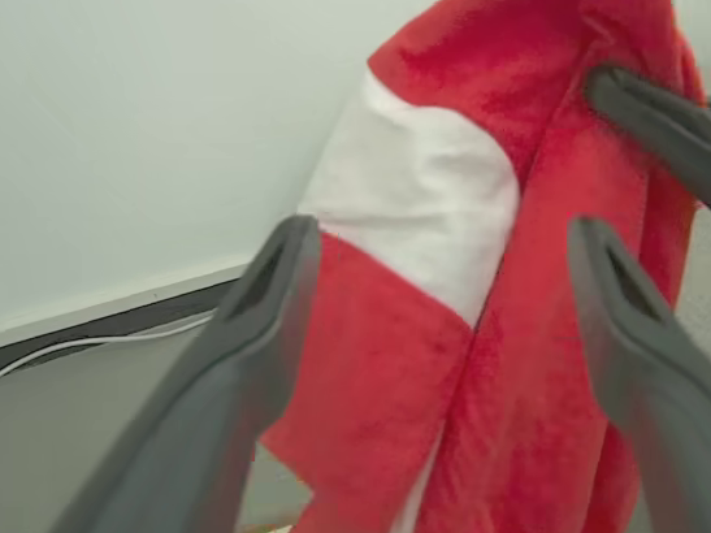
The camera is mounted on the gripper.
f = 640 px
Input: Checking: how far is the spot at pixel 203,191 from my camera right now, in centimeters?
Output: About 72.9 cm
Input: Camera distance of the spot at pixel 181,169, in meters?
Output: About 0.695 m
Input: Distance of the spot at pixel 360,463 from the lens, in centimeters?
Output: About 14.9 cm
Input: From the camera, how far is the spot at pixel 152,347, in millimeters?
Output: About 790 mm
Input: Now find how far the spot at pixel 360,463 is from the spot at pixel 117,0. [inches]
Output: About 21.2 in
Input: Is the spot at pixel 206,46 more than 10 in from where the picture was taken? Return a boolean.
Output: True
